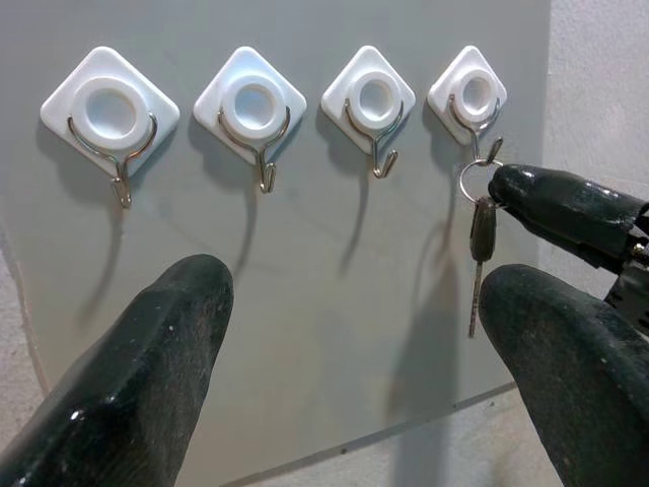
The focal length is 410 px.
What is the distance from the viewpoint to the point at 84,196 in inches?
7.01

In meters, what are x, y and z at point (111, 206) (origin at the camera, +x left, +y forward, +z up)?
(0.099, 0.183, 0.017)

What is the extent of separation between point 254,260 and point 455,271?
12.9cm

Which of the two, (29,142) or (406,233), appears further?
(406,233)

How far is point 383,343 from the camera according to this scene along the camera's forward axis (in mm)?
254

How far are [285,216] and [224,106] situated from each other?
0.062m

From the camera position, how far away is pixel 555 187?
189 millimetres

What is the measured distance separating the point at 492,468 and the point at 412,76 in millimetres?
294

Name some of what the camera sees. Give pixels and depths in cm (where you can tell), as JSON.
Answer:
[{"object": "grey wall panel", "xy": [303, 303], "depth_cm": 22.9}, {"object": "plain grey panel", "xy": [303, 324], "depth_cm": 23.1}, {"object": "dark-headed silver key", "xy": [480, 259]}]

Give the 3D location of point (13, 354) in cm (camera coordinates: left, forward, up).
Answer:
(14.4, 18.4, -5.0)

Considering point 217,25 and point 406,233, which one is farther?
point 406,233

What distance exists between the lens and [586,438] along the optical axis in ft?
0.215

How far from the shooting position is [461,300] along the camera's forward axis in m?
0.269

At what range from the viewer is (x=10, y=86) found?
6.29 inches

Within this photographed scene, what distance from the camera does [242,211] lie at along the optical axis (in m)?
0.206

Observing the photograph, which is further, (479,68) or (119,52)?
(479,68)

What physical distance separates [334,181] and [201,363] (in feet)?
0.501

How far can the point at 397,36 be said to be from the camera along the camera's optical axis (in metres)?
0.213
